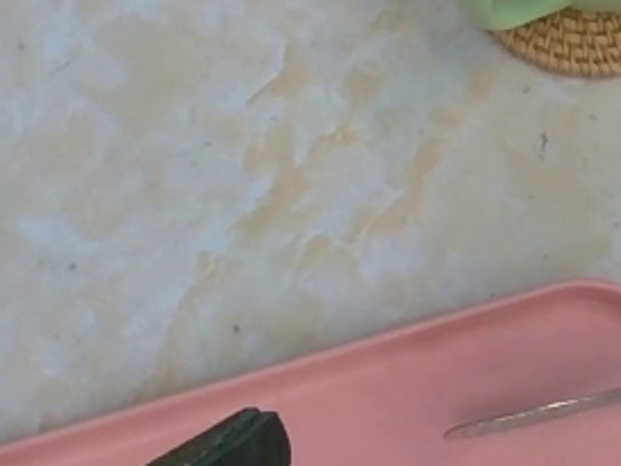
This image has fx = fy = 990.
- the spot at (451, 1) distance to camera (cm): 36
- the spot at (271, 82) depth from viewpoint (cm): 36
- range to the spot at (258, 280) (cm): 34
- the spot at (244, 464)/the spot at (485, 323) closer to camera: spot at (244, 464)
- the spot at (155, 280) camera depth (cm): 34
